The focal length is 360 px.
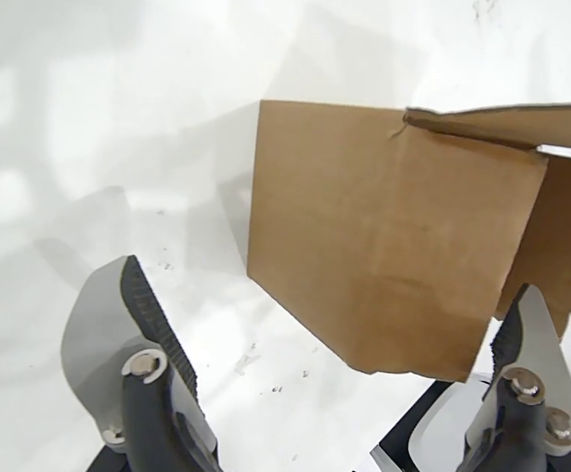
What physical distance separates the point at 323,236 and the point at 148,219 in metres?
0.07

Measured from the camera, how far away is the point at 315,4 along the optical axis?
0.15 m

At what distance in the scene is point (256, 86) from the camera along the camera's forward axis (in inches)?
6.00

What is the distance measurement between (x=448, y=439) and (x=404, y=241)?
424mm

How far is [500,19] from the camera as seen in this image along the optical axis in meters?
0.21

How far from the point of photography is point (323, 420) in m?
0.25

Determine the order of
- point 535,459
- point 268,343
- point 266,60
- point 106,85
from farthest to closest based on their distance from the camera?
point 268,343
point 266,60
point 106,85
point 535,459

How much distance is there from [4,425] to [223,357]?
0.09 m

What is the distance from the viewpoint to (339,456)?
0.910ft

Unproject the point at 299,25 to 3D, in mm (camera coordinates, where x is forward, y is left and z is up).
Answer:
(153, -6, 85)

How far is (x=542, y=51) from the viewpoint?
24.3 centimetres

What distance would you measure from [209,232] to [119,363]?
0.08 meters

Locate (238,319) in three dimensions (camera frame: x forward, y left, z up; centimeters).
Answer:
(18.3, 2.4, -4.2)

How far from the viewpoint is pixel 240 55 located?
146mm

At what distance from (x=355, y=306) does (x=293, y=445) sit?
7.19 inches

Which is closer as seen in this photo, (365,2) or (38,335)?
(38,335)

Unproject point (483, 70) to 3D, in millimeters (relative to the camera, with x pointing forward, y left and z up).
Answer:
(218, -123, 105)

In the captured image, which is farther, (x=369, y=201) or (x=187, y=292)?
(x=187, y=292)

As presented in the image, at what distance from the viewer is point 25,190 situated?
12.5cm

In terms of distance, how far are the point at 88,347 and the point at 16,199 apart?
6.7 centimetres

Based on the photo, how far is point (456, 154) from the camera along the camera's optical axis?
0.10m

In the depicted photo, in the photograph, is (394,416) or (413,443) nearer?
(394,416)

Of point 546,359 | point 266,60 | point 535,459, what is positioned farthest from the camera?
point 266,60
